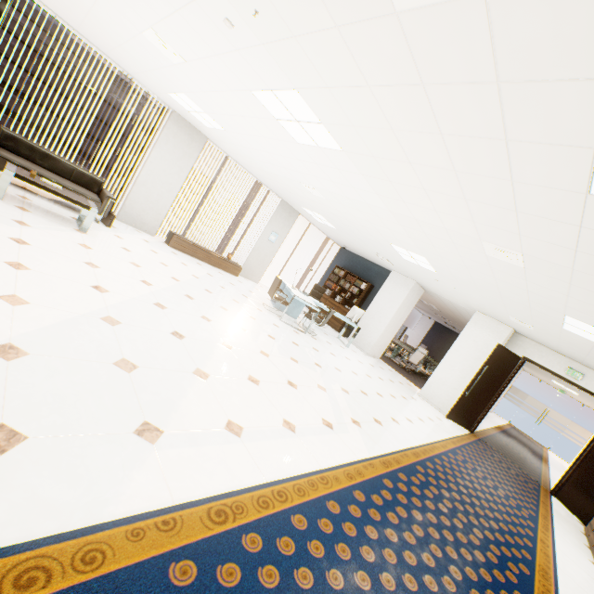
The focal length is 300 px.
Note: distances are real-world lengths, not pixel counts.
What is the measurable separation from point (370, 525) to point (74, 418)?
232cm

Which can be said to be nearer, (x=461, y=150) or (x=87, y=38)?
(x=461, y=150)

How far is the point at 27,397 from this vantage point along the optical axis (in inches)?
68.6

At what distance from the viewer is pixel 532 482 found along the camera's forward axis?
694 centimetres

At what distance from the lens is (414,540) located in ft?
8.34

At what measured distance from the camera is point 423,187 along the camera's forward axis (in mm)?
3457

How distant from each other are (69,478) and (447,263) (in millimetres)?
6134

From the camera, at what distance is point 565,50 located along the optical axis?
4.57 ft

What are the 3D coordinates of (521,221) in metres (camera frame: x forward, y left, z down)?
(2.95, -2.23, -0.75)

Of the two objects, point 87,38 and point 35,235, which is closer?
point 35,235

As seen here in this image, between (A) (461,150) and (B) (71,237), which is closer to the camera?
(A) (461,150)

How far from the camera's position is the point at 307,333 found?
795 cm

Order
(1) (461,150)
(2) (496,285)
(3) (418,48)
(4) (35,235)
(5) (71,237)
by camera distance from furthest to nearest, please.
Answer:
(2) (496,285)
(5) (71,237)
(4) (35,235)
(1) (461,150)
(3) (418,48)

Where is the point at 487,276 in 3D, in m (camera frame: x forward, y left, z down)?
(5.12, -3.29, -0.36)

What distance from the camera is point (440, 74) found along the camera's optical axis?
6.27ft

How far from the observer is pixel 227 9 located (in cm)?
253

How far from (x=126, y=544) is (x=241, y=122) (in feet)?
18.2

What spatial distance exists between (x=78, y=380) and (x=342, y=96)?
3185 millimetres

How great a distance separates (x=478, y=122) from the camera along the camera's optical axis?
2.10 m

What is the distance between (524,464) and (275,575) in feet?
32.6

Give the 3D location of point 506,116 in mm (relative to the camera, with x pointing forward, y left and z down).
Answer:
(1917, -1351, -1165)

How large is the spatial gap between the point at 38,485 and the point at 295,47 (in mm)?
3369

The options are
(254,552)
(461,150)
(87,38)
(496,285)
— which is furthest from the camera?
(87,38)
